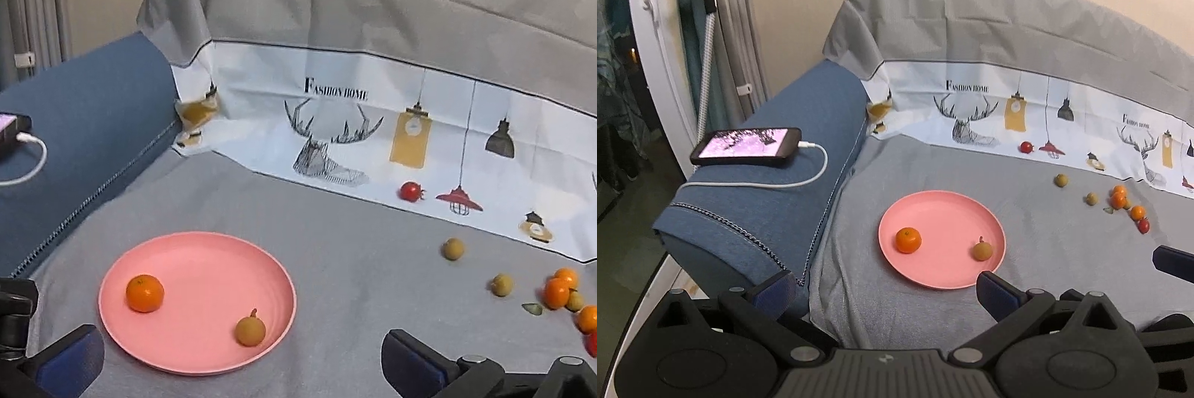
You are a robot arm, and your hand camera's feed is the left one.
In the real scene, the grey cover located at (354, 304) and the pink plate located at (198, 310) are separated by 17 cm, point to point.
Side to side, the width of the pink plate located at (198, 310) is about 20 cm.
